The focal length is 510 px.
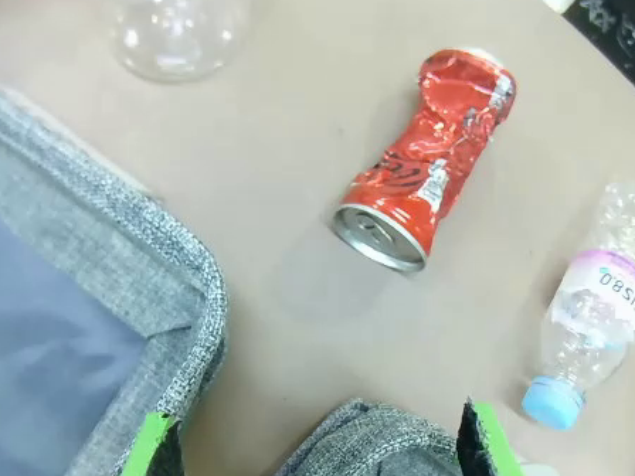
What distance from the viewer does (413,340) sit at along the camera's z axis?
272 mm

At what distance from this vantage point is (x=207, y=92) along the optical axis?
28.2 centimetres

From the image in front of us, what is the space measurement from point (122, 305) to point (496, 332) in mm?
205

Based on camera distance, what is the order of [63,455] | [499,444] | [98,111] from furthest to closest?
[98,111] > [63,455] > [499,444]

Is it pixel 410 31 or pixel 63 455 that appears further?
pixel 410 31

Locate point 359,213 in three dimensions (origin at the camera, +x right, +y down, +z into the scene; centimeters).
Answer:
(2.0, -1.2, 24.5)

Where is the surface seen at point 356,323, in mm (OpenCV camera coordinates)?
(21, 45, 268)

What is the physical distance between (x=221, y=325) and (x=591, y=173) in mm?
281

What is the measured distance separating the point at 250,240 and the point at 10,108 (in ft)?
0.45

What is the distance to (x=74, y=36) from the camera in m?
0.28

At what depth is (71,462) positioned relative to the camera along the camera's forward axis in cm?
22.0

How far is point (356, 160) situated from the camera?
0.945ft

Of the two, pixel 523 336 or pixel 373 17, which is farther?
pixel 373 17

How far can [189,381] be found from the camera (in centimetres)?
15.3

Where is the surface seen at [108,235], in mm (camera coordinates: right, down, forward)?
(-102, -2, 238)

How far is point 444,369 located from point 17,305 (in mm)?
231

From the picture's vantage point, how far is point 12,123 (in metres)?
0.17

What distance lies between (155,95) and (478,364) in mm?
239

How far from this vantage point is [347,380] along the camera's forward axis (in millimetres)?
260

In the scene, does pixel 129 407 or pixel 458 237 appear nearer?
pixel 129 407

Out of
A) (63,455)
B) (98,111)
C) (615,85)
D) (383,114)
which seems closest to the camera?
(63,455)

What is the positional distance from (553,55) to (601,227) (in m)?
0.13

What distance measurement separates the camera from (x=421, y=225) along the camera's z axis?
0.23m
